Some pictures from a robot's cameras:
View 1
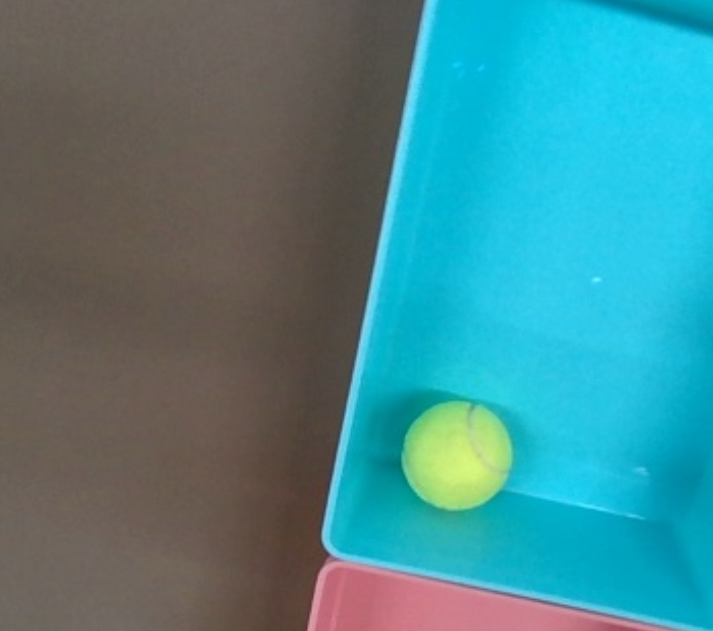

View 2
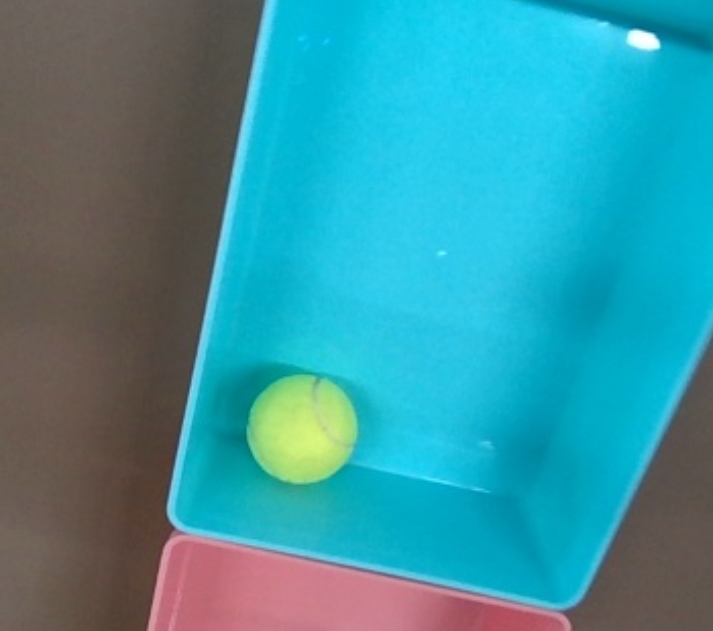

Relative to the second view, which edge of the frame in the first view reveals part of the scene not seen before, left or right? left
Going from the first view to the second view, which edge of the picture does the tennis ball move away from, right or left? right
